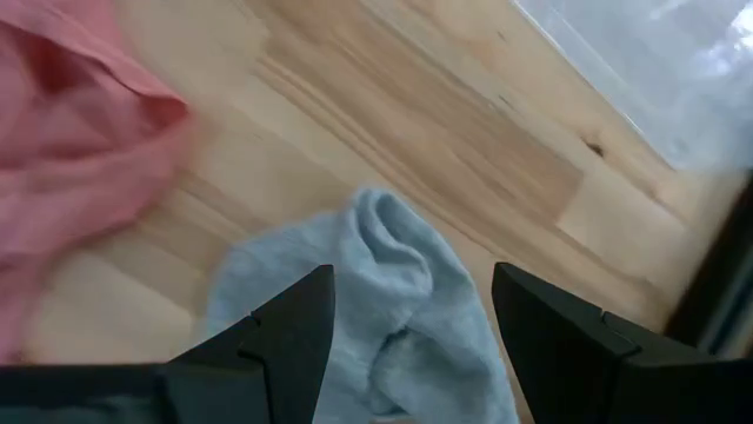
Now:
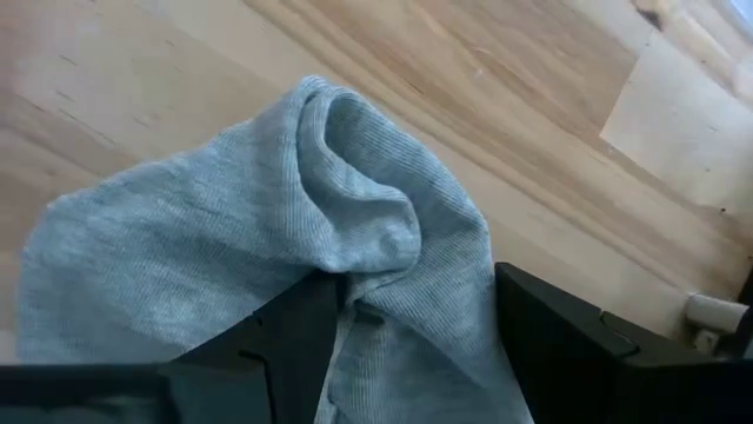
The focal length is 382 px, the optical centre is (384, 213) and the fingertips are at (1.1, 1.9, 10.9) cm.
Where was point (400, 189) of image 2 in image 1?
[421, 255]
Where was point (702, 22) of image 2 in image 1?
[633, 154]
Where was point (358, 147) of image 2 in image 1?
[395, 226]
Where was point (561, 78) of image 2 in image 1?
[532, 188]
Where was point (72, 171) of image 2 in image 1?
[229, 224]
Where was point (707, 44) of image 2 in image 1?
[636, 167]
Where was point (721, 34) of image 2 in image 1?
[646, 162]
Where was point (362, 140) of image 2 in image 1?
[397, 222]
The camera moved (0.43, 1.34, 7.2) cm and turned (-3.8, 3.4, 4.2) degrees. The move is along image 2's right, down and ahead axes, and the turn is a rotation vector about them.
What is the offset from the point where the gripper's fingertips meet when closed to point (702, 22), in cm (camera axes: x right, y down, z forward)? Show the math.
Same point in image 1: (633, 154)
Lens distortion: small
Without the rotation = (633, 154) rotated by (3.8, -3.4, -4.2) degrees = (599, 113)
Shift in x = 599 - 702 = -103 px
Pixels from centre = 599 - 384 = 215 px
Depth = (focal length * move right - pixels from centre * move ahead) / shift = (382 * 0.43 - 215 * 7.2) / (-103) = (164.26 - 1548) / (-103) = -1383.74 / (-103) = 13.4 cm
Right of the camera ~ 11.3 cm
Down from the camera ~ -6.7 cm
From the fingertips = (right, down, depth) - fingertips = (11.3, -6.7, 13.4) - (1.1, 1.9, 10.9) = (10.2, -8.6, 2.5) cm
Between the fingers? no
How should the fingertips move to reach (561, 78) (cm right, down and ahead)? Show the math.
Same point in image 1: (532, 188)
Lens distortion: small
Without the rotation = (532, 188) rotated by (3.8, -3.4, -4.2) degrees = (504, 153)
Shift in y = 153 - 78 = 75 px
Pixels from centre = 153 - 213 = -60 px
Depth = (focal length * move down - pixels from centre * move ahead) / shift = (382 * 1.34 - (-60) * 7.2) / 75 = (511.88 - (-432)) / 75 = 943.88 / 75 = 12.6 cm
Right of the camera = (x - centre x) * depth / focal length = (561 - 384) * 12.6 / 382 = 5.8 cm
Down from the camera = (y - centre y) * depth / focal length = (78 - 213) * 12.6 / 382 = -4.5 cm
From the fingertips = (right, down, depth) - fingertips = (5.8, -4.5, 12.6) - (1.1, 1.9, 10.9) = (4.7, -6.4, 1.7) cm
Between the fingers? no
